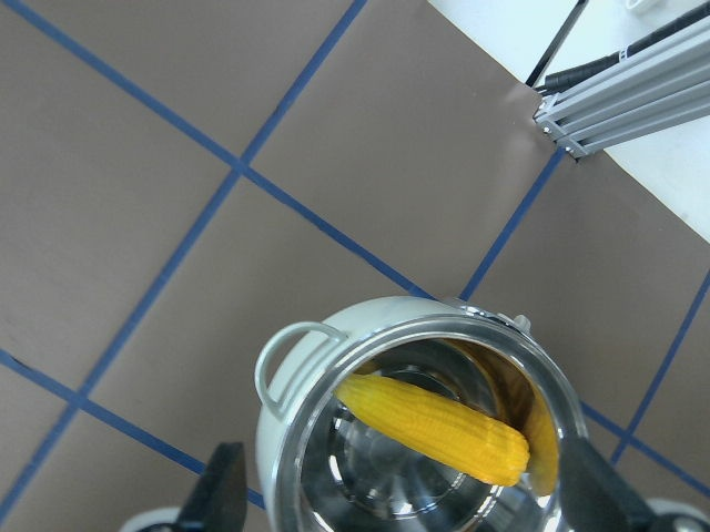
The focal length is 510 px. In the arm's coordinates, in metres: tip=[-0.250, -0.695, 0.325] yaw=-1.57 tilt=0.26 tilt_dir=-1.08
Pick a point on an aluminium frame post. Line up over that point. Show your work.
Aluminium frame post: at (620, 100)
Spot straight below the gripper: (307, 353)
Gap right in the image ≈ 0.262 m
Gap up in the image ≈ 0.199 m
Image right, in the arm's axes = (cos(yaw), sin(yaw)) = (cos(-1.57), sin(-1.57)) = (0.001, -1.000)
Image up, in the arm's axes = (-sin(yaw), cos(yaw)) = (1.000, 0.001)
Move = gap right * image right + gap up * image up = 0.262 * (0.001, -1.000) + 0.199 * (1.000, 0.001) = (0.199, -0.262) m
Goal = tip + move = (-0.250, -0.695) + (0.199, -0.262) = (-0.051, -0.957) m
Length of the move = sqrt(0.199^2 + (-0.262)^2) = 0.329 m
Already lined up (within 0.02 m)? 0.329 >= 0.02, so no
